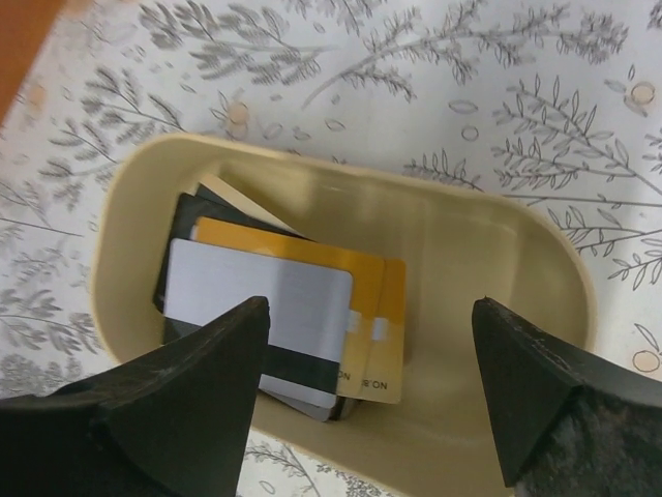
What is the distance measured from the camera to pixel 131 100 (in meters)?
0.24

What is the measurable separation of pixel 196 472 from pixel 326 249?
0.10 metres

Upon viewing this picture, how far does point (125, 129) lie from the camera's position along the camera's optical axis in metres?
0.25

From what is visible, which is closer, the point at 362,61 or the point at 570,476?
the point at 570,476

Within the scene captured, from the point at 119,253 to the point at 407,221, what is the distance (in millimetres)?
123

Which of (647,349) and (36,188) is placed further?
(36,188)

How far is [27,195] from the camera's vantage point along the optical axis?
0.28 m

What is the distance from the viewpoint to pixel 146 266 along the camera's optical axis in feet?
0.68

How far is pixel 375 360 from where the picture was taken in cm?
16.6

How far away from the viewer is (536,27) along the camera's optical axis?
165 millimetres

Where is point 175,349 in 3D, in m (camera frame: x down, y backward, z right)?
(0.022, -0.101, -0.034)

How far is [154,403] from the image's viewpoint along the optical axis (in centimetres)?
7.7

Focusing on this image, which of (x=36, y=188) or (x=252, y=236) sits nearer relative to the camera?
(x=252, y=236)

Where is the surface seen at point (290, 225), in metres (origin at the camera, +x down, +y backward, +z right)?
(-0.010, -0.199, -0.017)

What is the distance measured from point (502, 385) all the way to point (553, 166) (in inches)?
3.63

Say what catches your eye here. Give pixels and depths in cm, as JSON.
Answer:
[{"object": "credit cards", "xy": [281, 316], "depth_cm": 18.0}, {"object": "beige oval tray", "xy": [509, 259], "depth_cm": 16.5}]

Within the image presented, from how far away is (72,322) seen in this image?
0.860 ft
